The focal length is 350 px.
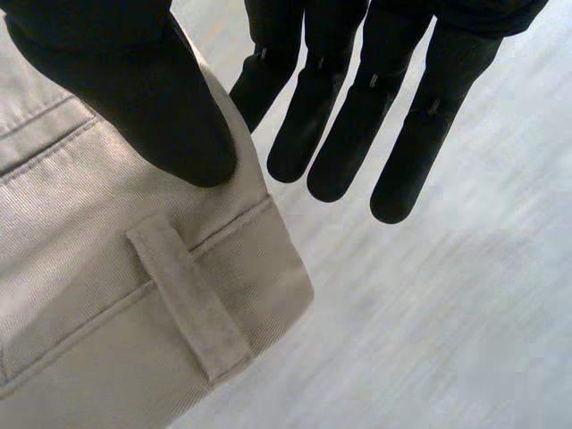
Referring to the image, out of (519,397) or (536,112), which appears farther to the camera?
(536,112)

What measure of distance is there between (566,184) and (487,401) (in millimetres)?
316

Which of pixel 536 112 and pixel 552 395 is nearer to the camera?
pixel 552 395

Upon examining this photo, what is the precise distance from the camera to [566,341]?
1.421ft

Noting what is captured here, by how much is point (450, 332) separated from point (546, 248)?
0.576 ft

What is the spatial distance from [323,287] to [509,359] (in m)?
0.250

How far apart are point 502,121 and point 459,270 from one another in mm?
242

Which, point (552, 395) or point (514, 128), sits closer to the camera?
point (552, 395)

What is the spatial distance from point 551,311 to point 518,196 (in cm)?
15.8

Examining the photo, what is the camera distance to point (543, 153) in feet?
1.666

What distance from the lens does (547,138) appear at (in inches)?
20.20

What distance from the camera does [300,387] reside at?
0.466 m

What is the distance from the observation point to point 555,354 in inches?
16.96

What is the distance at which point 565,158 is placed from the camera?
501 millimetres

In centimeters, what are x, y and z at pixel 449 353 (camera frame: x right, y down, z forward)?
(21.5, 18.4, 45.2)

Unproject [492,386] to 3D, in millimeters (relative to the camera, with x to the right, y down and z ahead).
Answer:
(261, 218, 433)

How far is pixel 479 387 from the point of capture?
1.429 feet

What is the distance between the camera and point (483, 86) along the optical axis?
1.796 feet

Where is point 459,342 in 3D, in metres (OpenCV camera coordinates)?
(0.230, 0.171, 0.454)

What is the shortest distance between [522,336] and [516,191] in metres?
0.197

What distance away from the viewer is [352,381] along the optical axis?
45.8 cm
